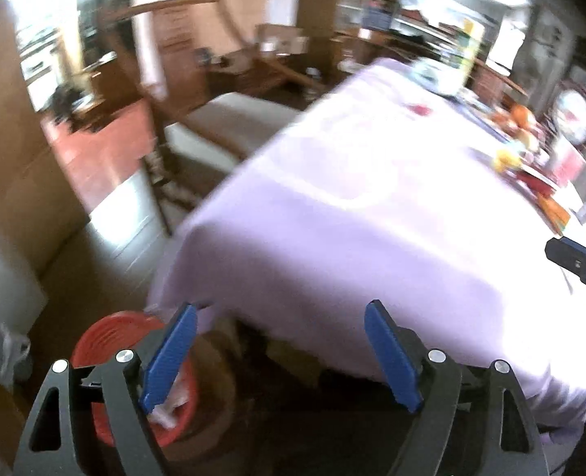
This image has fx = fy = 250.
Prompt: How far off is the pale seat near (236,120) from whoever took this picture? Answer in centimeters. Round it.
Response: About 78 centimeters

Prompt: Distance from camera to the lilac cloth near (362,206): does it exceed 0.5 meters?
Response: No

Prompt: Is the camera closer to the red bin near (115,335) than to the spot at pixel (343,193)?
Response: No

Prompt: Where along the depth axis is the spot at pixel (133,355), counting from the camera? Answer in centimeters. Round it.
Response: About 6 centimeters

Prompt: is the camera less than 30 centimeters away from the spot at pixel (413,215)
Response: Yes

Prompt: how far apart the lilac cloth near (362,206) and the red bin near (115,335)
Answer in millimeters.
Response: About 398 millimeters

